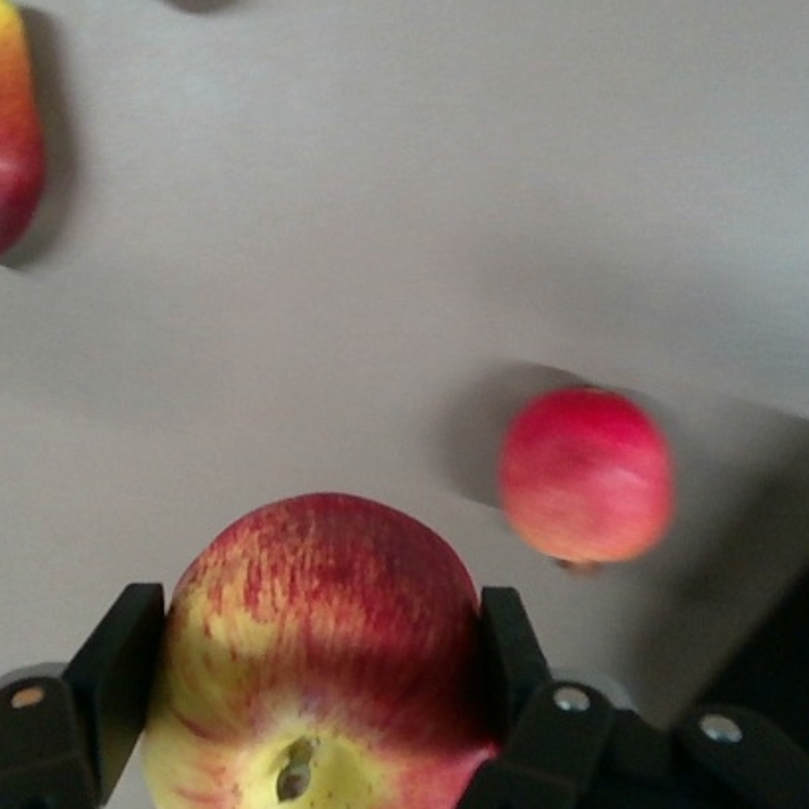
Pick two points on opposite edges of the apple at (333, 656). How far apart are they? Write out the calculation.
True size: about 5.7 cm
Edges: (161, 656), (477, 656)
Size in the image = 477 - 161 = 316 px
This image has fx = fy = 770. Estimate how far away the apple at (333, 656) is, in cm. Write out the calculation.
Distance = focal length * true size / size in the image = 770 * 5.7 / 316 = 13.9 cm
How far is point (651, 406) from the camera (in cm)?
37.7
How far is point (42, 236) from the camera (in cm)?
38.3
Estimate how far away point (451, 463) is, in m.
0.392
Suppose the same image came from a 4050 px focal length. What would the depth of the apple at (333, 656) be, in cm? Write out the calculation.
Distance = focal length * true size / size in the image = 4050 * 5.7 / 316 = 73.1 cm
